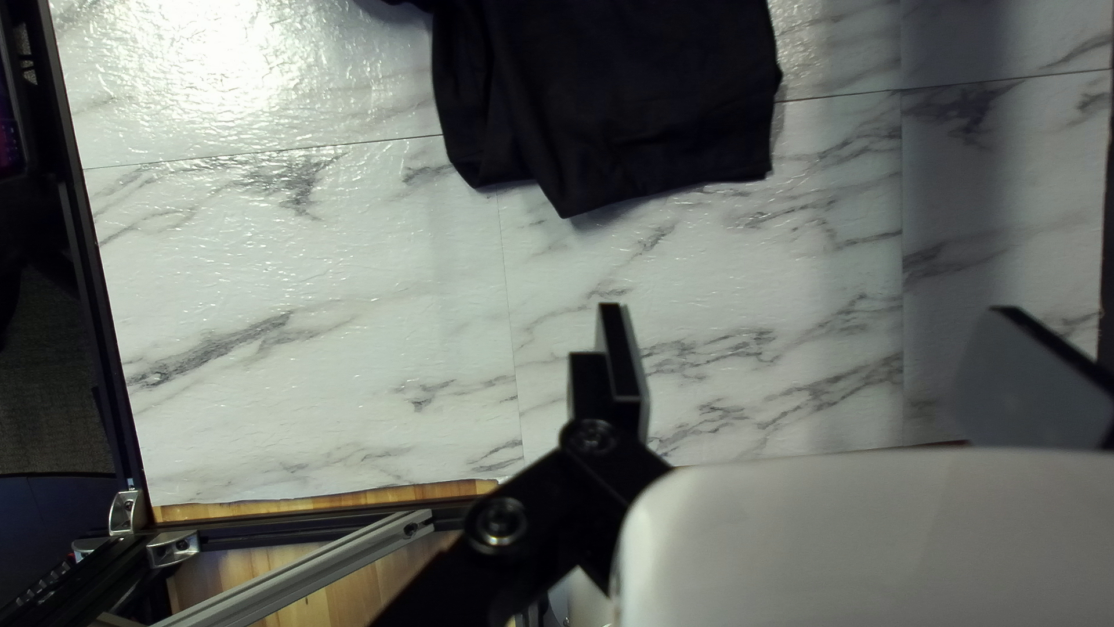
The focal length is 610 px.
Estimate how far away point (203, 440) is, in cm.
48.9
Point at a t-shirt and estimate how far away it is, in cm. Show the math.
Pixel: (638, 105)
Opposite edges: (437, 109), (773, 109)
Size in pixels = 773 − 437 = 336 px
Physical size ≈ 24.4 cm
Distance = focal length × physical size ÷ size in pixels = 610 × 24.4 ÷ 336 = 44.3 cm
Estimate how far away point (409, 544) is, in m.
0.476
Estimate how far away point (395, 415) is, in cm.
48.8
